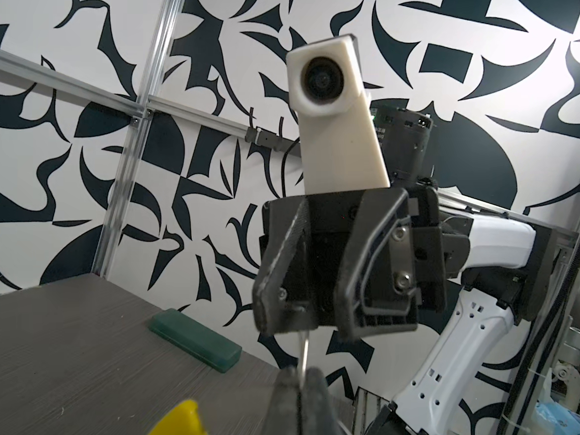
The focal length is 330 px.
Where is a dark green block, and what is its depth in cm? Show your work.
Pixel: (188, 334)
Endpoints: (154, 315), (236, 362)
Size in the image = √((236 - 154)² + (362 - 315)²) = 95 px
Real size ≈ 20.1 cm
Depth = focal length · real size / size in the image = 330 · 20.1 / 95 = 69.8 cm
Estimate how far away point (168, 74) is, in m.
0.872
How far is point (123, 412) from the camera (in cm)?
48.2
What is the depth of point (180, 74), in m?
0.864
